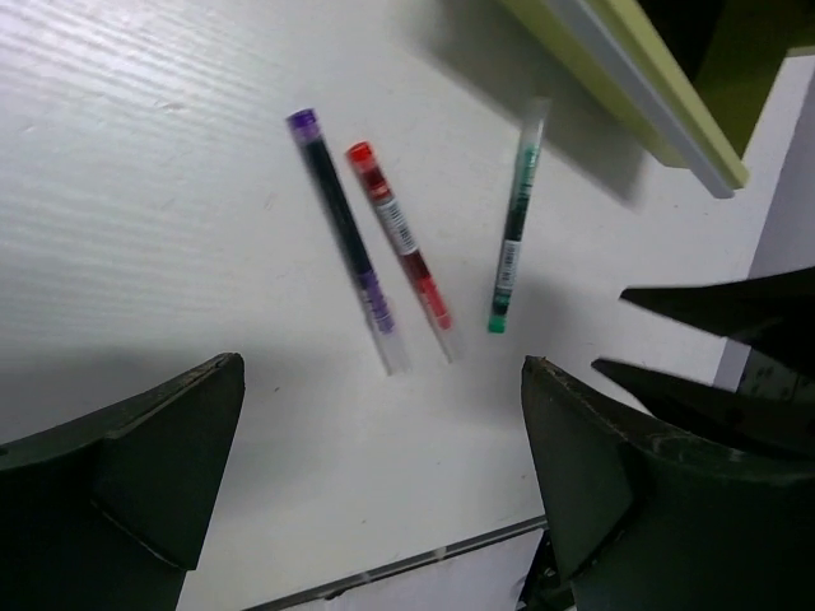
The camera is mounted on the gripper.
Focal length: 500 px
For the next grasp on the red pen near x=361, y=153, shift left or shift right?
left
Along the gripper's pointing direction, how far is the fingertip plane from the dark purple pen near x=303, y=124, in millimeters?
104
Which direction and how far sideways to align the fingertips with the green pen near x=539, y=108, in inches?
right by 3.4
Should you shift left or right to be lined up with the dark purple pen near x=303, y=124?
left
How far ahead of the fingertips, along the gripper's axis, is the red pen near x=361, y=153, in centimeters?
11.1
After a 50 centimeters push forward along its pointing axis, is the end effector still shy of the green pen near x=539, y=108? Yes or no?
no
